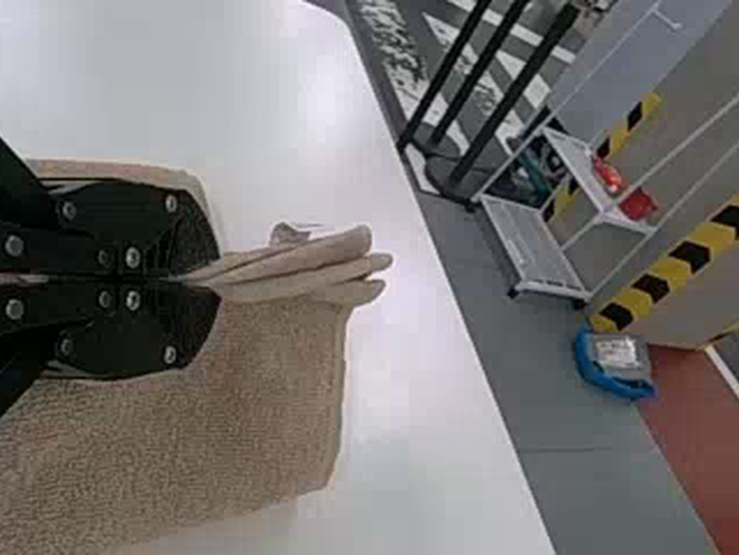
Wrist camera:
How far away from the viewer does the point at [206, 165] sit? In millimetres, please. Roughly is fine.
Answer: 437 millimetres
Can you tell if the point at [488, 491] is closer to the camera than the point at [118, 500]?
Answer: no
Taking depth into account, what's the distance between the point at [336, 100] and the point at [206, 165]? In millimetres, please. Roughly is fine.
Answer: 249 millimetres
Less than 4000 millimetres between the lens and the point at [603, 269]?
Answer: yes
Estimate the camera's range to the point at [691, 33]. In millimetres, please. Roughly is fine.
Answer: 1925 millimetres
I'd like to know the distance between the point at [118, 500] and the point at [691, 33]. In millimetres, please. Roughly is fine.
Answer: 2441 millimetres
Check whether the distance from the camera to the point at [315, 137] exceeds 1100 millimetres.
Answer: no
